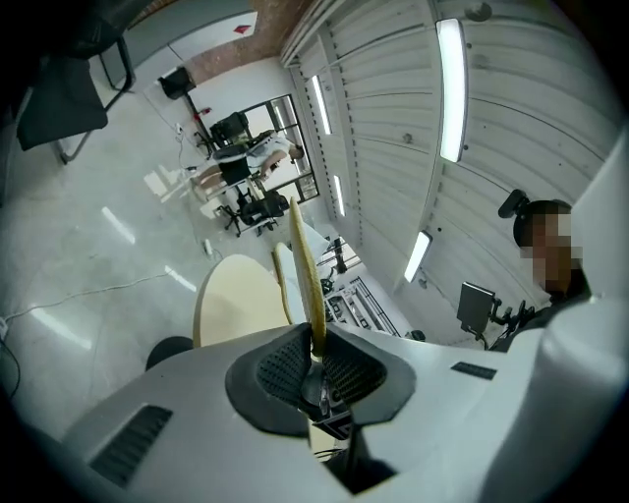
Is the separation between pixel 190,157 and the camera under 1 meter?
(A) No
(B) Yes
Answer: A
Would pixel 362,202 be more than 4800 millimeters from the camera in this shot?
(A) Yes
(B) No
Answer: B
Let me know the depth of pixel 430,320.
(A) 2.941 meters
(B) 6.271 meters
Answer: A
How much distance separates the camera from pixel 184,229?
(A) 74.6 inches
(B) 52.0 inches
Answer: B
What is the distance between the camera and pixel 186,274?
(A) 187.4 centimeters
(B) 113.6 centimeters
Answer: B
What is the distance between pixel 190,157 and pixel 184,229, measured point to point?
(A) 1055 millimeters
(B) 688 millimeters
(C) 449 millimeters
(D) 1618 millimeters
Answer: D
